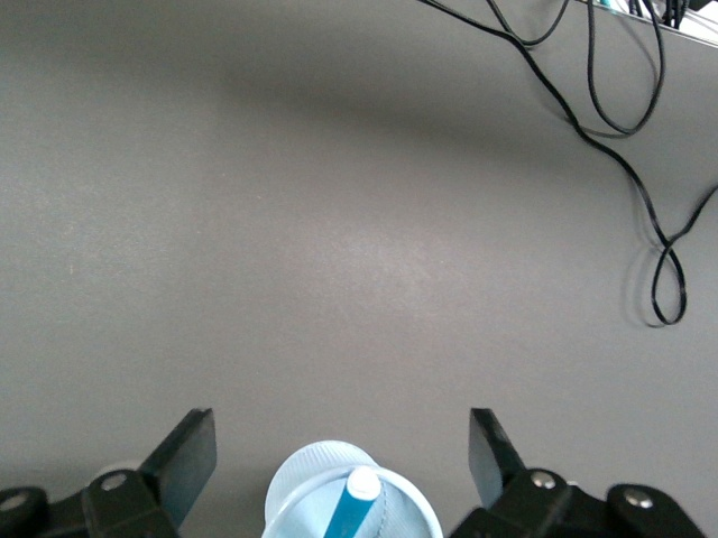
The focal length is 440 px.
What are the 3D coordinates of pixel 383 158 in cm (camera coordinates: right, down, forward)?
(1.7, -9.1, 35.1)

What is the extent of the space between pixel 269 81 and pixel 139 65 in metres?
0.10

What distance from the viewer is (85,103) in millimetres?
309

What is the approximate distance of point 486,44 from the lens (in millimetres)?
396

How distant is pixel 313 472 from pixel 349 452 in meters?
0.04

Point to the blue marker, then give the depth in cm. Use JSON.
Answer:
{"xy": [350, 504], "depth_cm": 19.9}

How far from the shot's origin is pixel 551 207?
375 millimetres

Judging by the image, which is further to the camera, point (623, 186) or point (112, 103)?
point (623, 186)

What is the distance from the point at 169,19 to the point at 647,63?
45.0cm

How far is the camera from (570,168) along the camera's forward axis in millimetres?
388

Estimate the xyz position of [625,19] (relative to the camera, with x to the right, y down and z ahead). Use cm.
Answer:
(26.9, -25.7, 43.9)

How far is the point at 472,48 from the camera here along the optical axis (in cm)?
39.1

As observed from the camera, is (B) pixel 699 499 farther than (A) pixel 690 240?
No

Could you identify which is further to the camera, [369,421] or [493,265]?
[493,265]

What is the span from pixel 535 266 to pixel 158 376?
0.976 ft

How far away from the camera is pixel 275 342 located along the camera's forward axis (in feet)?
1.00

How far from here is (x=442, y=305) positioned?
336 mm

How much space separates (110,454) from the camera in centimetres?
26.9
